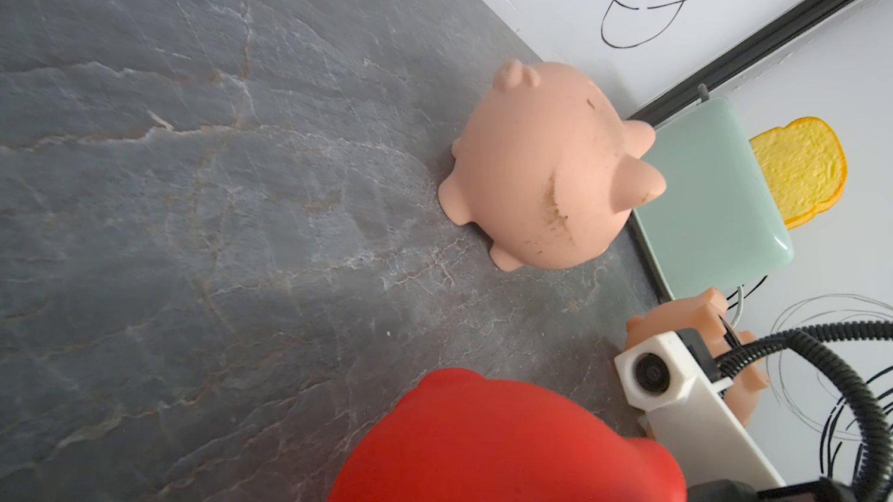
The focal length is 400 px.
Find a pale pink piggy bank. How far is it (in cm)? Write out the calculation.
Location: (549, 178)
Opposite edges: (471, 116), (619, 231)
Apparent size = sqrt((619 - 471)^2 + (231 - 116)^2) = 187 px
Real size: about 10.5 cm
Distance from the camera = focal length * real size / apparent size = 400 * 10.5 / 187 = 22.5 cm
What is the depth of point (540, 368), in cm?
27.3
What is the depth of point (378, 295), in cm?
18.5
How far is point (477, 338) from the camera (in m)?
0.23
